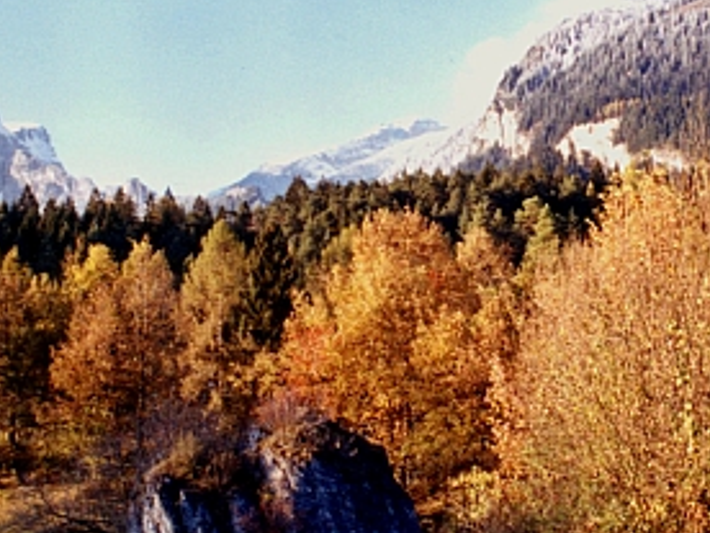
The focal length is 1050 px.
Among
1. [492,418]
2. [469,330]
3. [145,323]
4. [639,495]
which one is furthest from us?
[145,323]

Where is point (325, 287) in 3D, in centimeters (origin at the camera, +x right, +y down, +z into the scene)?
(-132, 99, 4904)

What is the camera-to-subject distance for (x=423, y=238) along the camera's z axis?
4614cm

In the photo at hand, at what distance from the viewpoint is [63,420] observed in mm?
48429

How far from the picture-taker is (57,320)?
5817cm

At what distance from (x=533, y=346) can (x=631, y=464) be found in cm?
654

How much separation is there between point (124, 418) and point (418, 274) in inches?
542

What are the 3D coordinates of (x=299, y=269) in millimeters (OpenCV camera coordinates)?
(-3644, 240, 71660)

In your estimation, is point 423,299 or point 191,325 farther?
point 191,325

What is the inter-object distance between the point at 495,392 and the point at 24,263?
58584 millimetres

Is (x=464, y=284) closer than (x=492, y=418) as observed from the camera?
No

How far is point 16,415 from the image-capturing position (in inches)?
2083

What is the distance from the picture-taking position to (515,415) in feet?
82.6

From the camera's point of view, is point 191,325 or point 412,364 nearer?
point 412,364

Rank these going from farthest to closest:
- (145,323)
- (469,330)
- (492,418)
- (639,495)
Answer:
1. (145,323)
2. (469,330)
3. (492,418)
4. (639,495)

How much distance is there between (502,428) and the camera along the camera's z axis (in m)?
25.2

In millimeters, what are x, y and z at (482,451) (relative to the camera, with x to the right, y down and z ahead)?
(4787, 6966, 38733)

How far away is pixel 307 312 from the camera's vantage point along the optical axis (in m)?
45.7

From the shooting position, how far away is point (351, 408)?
40.4m

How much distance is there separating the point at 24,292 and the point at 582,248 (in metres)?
42.5

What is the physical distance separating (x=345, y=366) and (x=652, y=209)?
2334 cm

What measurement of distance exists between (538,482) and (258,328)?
125 ft

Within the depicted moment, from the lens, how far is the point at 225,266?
63.4 m
